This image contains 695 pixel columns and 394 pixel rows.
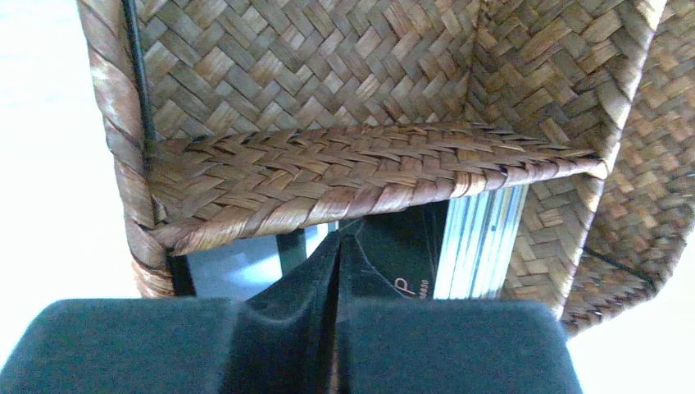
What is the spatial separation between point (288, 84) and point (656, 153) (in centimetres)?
21.2

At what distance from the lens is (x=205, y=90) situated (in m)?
0.13

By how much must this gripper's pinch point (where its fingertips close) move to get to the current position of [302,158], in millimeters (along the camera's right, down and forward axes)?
(-11, -31, -33)

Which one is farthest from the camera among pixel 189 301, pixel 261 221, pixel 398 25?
pixel 398 25

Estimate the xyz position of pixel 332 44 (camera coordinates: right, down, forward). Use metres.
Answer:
(-0.009, -0.061, 0.145)

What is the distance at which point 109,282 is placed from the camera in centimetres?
13.8

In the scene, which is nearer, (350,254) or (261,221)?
(261,221)

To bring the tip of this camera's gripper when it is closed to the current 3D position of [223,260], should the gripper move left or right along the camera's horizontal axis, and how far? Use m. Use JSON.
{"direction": "left", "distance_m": 0.046}

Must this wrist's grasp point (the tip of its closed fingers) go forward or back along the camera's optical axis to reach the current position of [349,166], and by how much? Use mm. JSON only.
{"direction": "back", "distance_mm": 38}

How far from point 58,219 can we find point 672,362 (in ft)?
1.48

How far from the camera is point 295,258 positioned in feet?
0.51

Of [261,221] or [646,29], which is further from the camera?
[646,29]

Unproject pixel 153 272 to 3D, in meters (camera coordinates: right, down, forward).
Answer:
(-0.039, 0.015, 0.068)

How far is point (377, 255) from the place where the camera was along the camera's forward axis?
6.36 inches

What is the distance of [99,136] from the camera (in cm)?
12.1

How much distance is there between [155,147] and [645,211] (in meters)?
0.26

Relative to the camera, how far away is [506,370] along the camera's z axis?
29mm

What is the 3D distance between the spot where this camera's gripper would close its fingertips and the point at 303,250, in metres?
0.02

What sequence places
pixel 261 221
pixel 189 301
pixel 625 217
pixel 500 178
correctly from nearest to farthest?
pixel 189 301
pixel 261 221
pixel 500 178
pixel 625 217

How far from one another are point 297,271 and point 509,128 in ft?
0.41

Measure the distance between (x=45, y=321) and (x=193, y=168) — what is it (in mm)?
76

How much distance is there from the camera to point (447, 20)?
0.17 metres

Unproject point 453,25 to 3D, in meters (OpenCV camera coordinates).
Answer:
(0.047, -0.080, 0.167)

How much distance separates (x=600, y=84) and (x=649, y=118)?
0.12m

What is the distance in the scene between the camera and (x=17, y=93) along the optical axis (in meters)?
0.11

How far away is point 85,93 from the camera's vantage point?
0.376 ft
